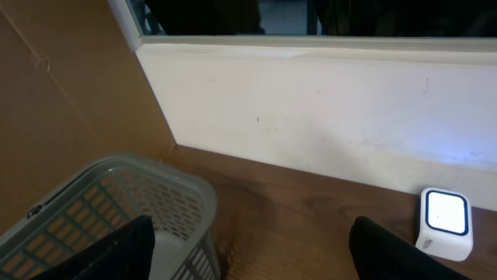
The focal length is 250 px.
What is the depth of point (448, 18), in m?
0.442
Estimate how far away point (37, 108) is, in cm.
51.9
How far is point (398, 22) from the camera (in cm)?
47.3
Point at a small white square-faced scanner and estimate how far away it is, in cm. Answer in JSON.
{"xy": [444, 241], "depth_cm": 49.5}
